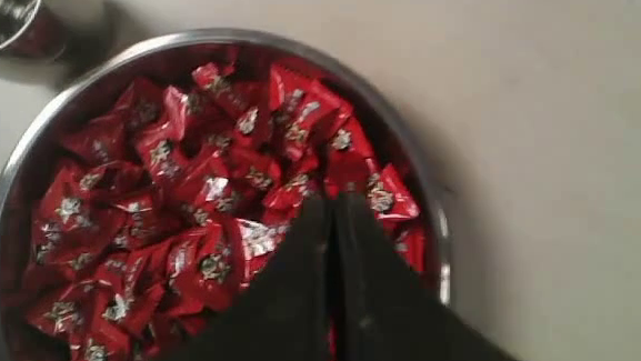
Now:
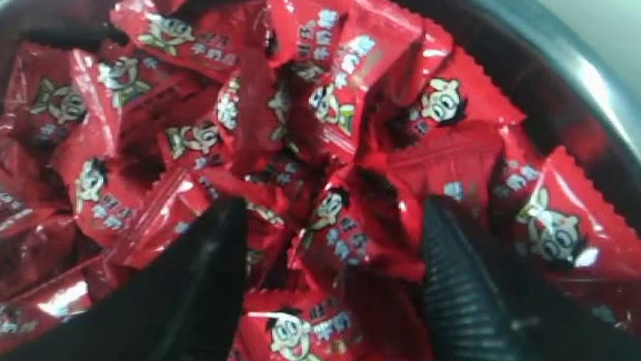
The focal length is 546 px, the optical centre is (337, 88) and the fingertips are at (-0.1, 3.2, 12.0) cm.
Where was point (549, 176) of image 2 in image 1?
[384, 176]
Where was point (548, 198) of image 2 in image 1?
[382, 186]
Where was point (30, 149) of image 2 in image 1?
[124, 131]
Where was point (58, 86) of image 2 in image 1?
[146, 102]
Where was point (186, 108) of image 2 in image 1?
[214, 126]
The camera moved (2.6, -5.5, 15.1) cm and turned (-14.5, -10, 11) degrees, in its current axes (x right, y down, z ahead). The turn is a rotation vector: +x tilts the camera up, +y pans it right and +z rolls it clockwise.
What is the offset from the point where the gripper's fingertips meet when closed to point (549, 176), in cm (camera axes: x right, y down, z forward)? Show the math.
Match in image 1: (384, 176)
Lens distortion: small
Without the rotation = (384, 176) rotated by (14.5, 10, -11) degrees = (485, 18)
Shift in y = 18 - 176 = -158 px
Pixels from centre = 18 - 88 = -70 px
Depth = (focal length * move down - pixels from centre * move ahead) / shift = (546 * (-5.5) - (-70) * 15.1) / (-158) = (-3003 - (-1057)) / (-158) = -1946 / (-158) = 12.3 cm
Right of the camera = (x - centre x) * depth / focal length = (549 - 337) * 12.3 / 546 = 4.8 cm
Down from the camera = (y - centre y) * depth / focal length = (176 - 88) * 12.3 / 546 = 2.0 cm
From the fingertips = (right, down, depth) - fingertips = (4.8, 2.0, 12.3) - (-0.1, 3.2, 12.0) = (4.9, -1.2, 0.3) cm
Between the fingers? maybe
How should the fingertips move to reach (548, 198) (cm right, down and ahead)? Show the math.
Match in image 1: (382, 186)
Lens distortion: small
Without the rotation = (382, 186) rotated by (14.5, 10, -11) degrees = (484, 28)
Shift in y = 28 - 198 = -170 px
Pixels from centre = 28 - 88 = -60 px
Depth = (focal length * move down - pixels from centre * move ahead) / shift = (546 * (-5.5) - (-60) * 15.1) / (-170) = (-3003 - (-906)) / (-170) = -2097 / (-170) = 12.3 cm
Right of the camera = (x - centre x) * depth / focal length = (548 - 337) * 12.3 / 546 = 4.8 cm
Down from the camera = (y - centre y) * depth / focal length = (198 - 88) * 12.3 / 546 = 2.5 cm
From the fingertips = (right, down, depth) - fingertips = (4.8, 2.5, 12.3) - (-0.1, 3.2, 12.0) = (4.9, -0.7, 0.3) cm
Between the fingers? maybe
